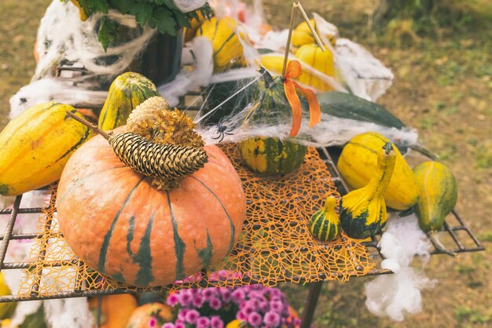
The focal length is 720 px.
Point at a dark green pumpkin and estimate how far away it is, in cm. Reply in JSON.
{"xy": [270, 147], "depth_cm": 119.8}
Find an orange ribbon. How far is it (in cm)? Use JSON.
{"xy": [295, 100], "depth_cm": 117.4}
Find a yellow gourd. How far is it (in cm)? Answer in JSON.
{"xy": [369, 199], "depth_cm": 112.9}
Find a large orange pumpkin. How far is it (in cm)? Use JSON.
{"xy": [148, 216], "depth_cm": 98.4}
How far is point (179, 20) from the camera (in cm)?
121.3
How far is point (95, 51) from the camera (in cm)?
127.7
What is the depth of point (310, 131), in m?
1.28
